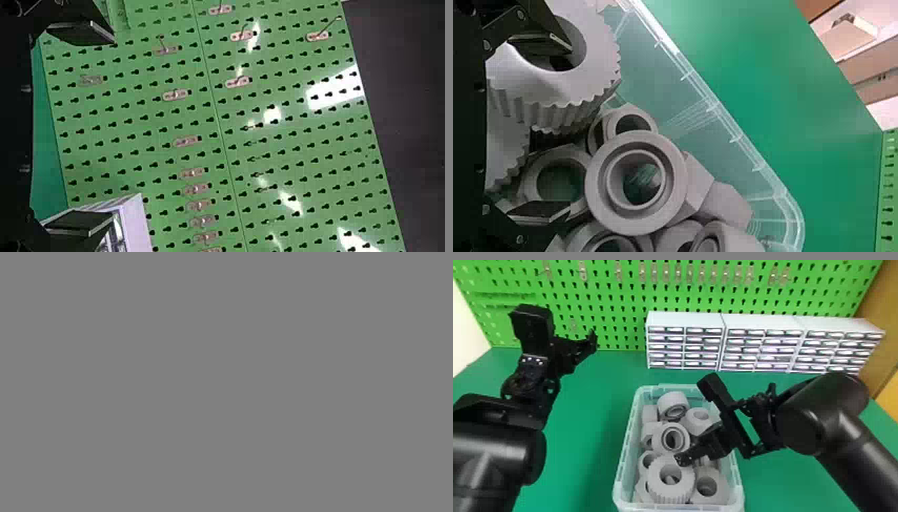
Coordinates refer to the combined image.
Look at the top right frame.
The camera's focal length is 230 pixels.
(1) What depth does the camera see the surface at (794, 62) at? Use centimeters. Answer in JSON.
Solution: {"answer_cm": 72.6}
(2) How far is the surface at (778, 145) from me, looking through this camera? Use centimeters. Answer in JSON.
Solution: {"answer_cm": 55.2}
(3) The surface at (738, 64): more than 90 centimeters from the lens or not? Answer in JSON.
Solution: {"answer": false}
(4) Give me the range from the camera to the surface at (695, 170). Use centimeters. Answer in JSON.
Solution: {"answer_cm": 27.8}
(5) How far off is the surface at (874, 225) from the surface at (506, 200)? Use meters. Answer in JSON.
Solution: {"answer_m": 0.900}
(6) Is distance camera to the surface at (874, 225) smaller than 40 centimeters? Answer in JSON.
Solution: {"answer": false}
